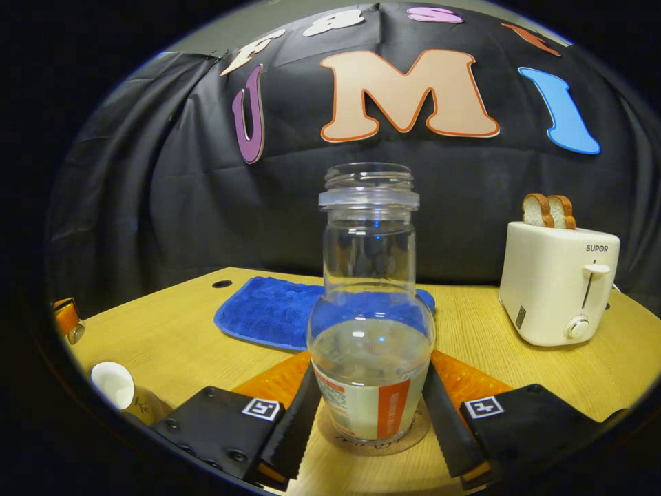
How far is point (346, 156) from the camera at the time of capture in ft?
1.396

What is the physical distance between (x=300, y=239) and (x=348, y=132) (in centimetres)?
30.5

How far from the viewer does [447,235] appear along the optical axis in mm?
385

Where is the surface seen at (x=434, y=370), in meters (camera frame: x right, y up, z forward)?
(0.054, -0.078, 0.095)

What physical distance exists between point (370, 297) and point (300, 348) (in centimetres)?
19.0

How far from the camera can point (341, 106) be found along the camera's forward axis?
393mm

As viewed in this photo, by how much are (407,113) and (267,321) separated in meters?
0.484

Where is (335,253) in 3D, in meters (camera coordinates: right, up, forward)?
(0.002, -0.003, 0.090)

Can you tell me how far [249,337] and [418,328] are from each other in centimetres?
25.5

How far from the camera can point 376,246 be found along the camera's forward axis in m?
0.083

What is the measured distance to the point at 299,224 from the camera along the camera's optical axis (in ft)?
1.740

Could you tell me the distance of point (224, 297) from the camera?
453mm

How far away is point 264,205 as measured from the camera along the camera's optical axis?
558mm

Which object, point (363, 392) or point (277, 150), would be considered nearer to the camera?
point (363, 392)

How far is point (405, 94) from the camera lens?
0.330m

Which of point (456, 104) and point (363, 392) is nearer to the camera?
point (363, 392)

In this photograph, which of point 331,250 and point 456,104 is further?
point 456,104
